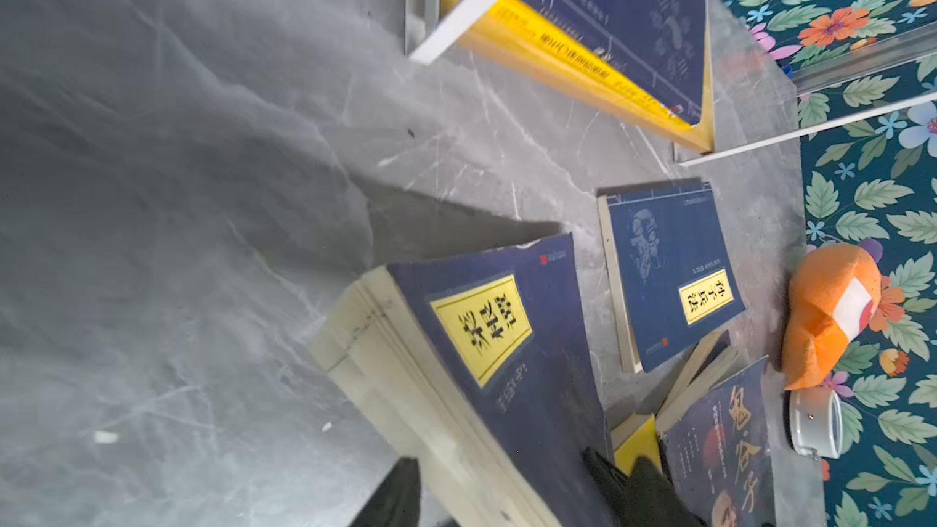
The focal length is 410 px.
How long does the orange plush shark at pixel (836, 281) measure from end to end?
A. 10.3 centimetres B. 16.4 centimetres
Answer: B
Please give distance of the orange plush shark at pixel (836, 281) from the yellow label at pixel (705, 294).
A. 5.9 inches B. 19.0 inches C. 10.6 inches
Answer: C
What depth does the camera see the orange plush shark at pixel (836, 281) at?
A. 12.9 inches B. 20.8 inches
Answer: B
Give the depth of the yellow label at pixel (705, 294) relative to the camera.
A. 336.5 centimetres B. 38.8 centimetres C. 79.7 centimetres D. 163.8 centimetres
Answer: B
